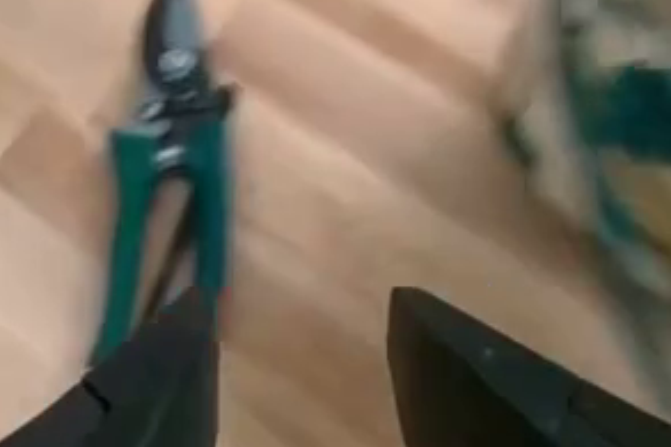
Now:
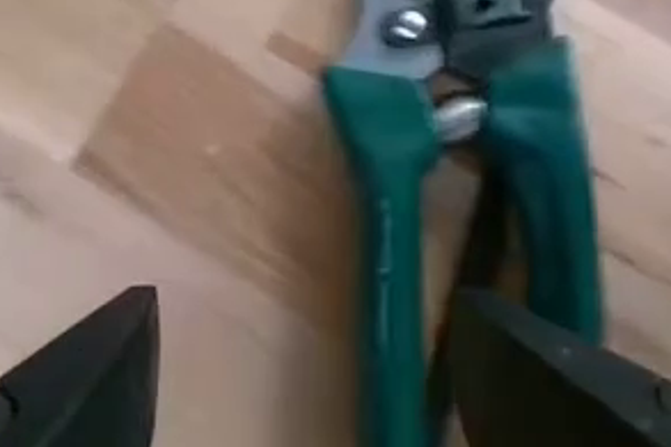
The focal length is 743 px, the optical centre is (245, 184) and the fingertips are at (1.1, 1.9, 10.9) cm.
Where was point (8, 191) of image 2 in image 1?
out of view
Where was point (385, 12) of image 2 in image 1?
[143, 104]
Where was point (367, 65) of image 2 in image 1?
[131, 129]
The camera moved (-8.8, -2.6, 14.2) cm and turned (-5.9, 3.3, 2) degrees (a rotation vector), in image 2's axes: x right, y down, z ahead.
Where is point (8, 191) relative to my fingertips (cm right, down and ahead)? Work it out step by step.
In image 1: out of view, so can't triangulate
Depth ~ 15.7 cm
Right of the camera = (x - centre x) * depth / focal length = (8 - 245) * 15.7 / 743 = -5.0 cm
Down from the camera = (y - centre y) * depth / focal length = (191 - 184) * 15.7 / 743 = 0.1 cm
Offset = (right, down, depth) - fingertips = (-5.0, 0.1, 15.7) - (1.1, 1.9, 10.9) = (-6.1, -1.8, 4.8) cm
Between the fingers? no
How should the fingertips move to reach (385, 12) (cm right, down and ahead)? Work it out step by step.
In image 1: (143, 104)
Lens distortion: small
With the camera's turn undone = (143, 104) rotated by (5.9, -3.3, -2) degrees = (93, 29)
Parallax in x = 93 - 385 = -292 px
Pixels from centre = 93 - 245 = -152 px
Depth = (focal length * move right - pixels from centre * move ahead) / parallax = (743 * (-8.8) - (-152) * 14.2) / (-292) = (-6538.4 - (-2158.4)) / (-292) = -4380 / (-292) = 15.0 cm
Right of the camera = (x - centre x) * depth / focal length = (385 - 245) * 15.0 / 743 = 2.8 cm
Down from the camera = (y - centre y) * depth / focal length = (12 - 184) * 15.0 / 743 = -3.5 cm
Offset = (right, down, depth) - fingertips = (2.8, -3.5, 15.0) - (1.1, 1.9, 10.9) = (1.7, -5.4, 4.1) cm
Between the fingers? no
